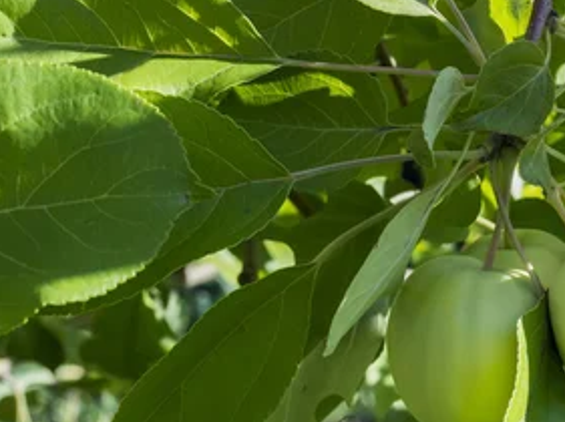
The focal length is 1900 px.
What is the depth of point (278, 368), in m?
0.560
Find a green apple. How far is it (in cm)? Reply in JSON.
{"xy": [459, 344], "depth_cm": 51.0}
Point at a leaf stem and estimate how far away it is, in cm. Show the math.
Pixel: (364, 163)
Endpoints: (288, 175), (459, 151)
Apparent span = √((459 − 288)² + (175 − 151)²) = 173 px
True span ≈ 5.2 cm
Depth = focal length × true span ÷ apparent span = 1900 × 5.2 ÷ 173 = 57.1 cm
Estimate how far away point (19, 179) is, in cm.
45.5
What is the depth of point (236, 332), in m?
0.559
